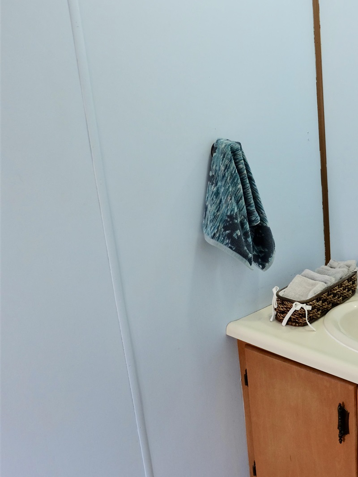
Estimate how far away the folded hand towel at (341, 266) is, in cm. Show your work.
Opposite edges: (327, 266), (356, 266)
Real size: about 10.9 cm
Apparent size = 356 - 327 = 29 px
Focal length: about 460 px
Depth = focal length * real size / apparent size = 460 * 10.9 / 29 = 172.9 cm
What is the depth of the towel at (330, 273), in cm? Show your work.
Opposite edges: (315, 270), (347, 274)
Real size: about 11.9 cm
Apparent size = sqrt((347 - 315)^2 + (274 - 270)^2) = 32 px
Depth = focal length * real size / apparent size = 460 * 11.9 / 32 = 171.1 cm
